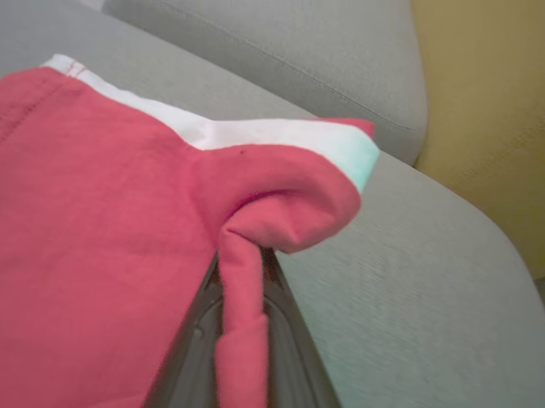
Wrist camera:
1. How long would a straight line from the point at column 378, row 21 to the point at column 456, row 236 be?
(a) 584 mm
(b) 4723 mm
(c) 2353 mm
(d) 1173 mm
(a)
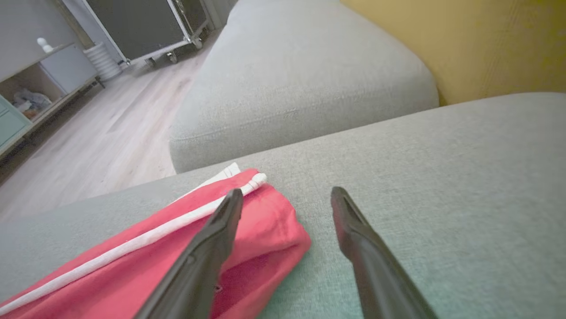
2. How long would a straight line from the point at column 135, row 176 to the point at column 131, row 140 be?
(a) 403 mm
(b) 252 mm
(a)
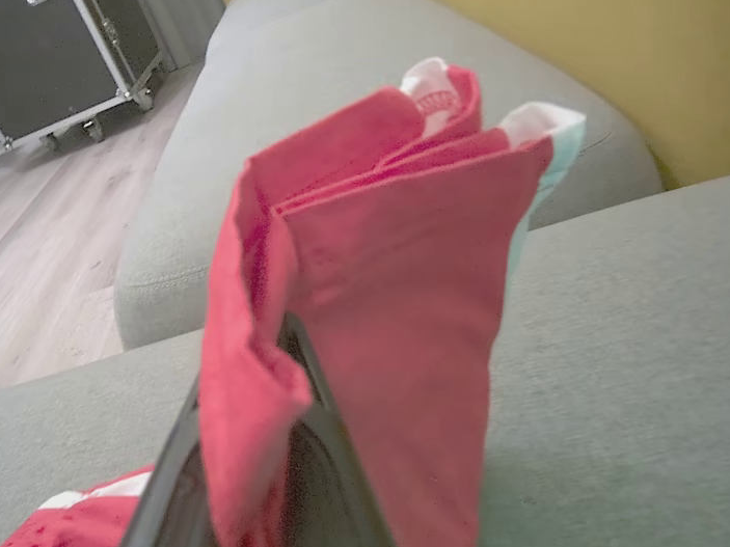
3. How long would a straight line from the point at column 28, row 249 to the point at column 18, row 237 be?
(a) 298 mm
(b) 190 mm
(b)
